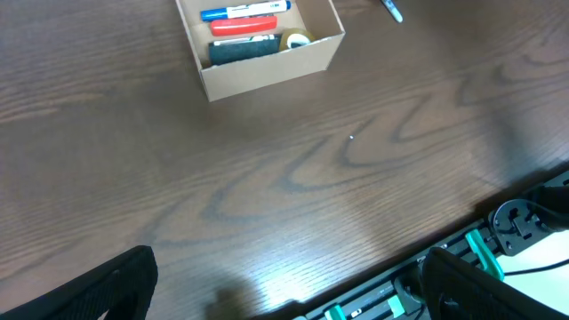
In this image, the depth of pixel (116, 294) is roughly 3.0 in.
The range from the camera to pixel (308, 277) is 15.8 in.
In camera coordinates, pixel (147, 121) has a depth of 16.3 in.
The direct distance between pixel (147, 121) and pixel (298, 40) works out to 9.9 in.
